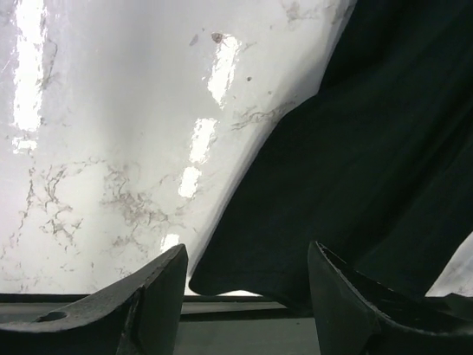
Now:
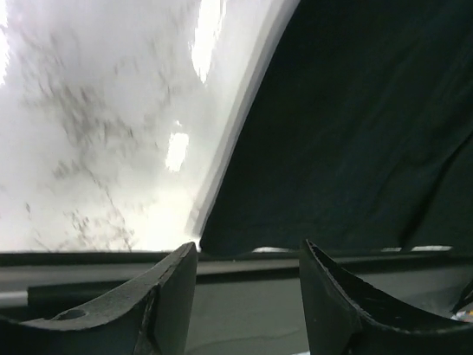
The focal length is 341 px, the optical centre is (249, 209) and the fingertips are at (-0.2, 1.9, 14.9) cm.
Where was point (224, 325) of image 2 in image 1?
[225, 354]
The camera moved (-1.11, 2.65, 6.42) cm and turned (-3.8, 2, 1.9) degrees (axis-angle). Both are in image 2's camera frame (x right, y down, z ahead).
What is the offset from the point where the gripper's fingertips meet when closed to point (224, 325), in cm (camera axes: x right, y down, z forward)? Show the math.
Match in image 1: (225, 354)
Lens distortion: small
Corrected for the turn = (225, 354) rotated by (3.8, -2, -1.9) degrees = (218, 329)
Parallax in x = 218 - 224 = -6 px, too small to triangulate
Estimated depth ≈ 26.9 cm
Right of the camera = (x - centre x) · depth / focal length = (224 - 249) · 26.9 / 341 = -2.0 cm
Down from the camera = (y - centre y) · depth / focal length = (325 - 209) · 26.9 / 341 = 9.2 cm
Offset = (right, down, depth) - fingertips = (-2.0, 9.2, 26.9) - (-0.2, 1.9, 14.9) = (-1.8, 7.3, 12.0) cm
If I closed now, would that point be between the fingertips? no
